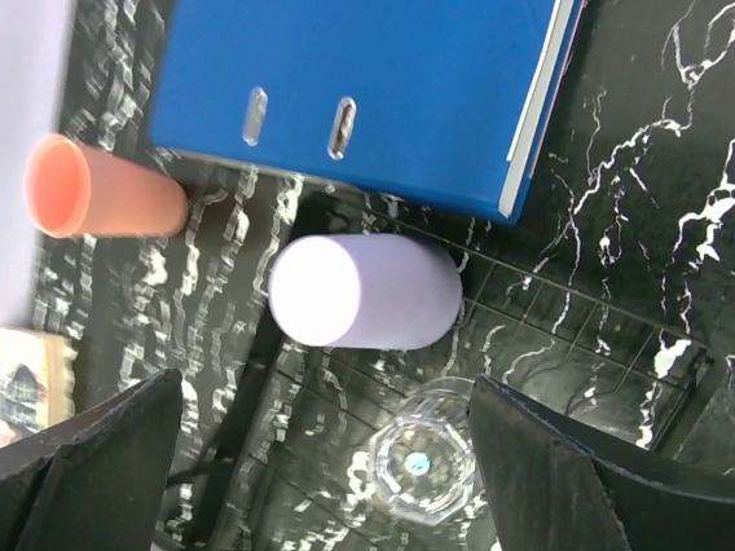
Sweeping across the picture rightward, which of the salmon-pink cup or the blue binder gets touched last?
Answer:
the blue binder
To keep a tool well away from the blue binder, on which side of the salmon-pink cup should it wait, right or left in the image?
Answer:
left
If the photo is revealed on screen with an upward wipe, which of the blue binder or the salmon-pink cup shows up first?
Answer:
the salmon-pink cup
